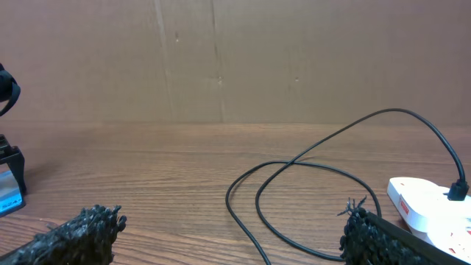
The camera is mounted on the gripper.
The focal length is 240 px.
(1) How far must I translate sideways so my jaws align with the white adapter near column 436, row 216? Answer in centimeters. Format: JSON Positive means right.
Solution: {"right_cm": 22.0}
